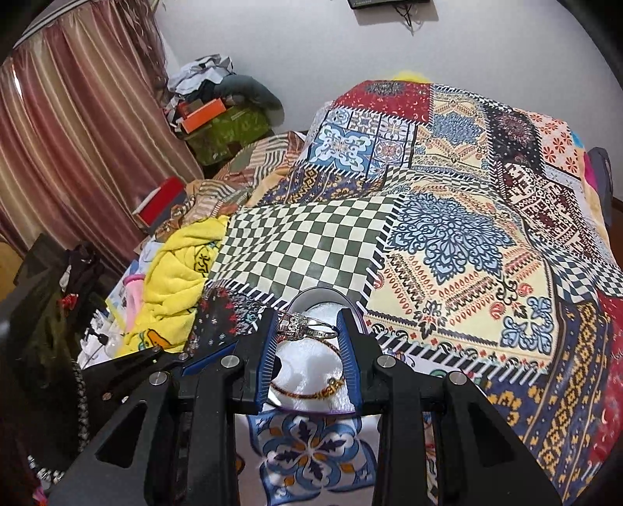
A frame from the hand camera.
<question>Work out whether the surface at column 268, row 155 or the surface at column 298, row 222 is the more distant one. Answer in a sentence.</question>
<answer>For the surface at column 268, row 155 versus the surface at column 298, row 222, the deeper object is the surface at column 268, row 155.</answer>
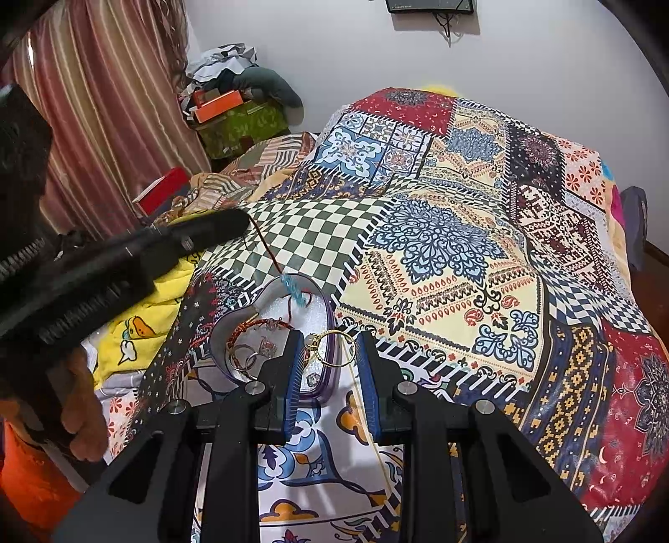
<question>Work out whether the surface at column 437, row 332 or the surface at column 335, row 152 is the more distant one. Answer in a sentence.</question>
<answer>For the surface at column 437, row 332 versus the surface at column 335, row 152, the deeper object is the surface at column 335, row 152.</answer>
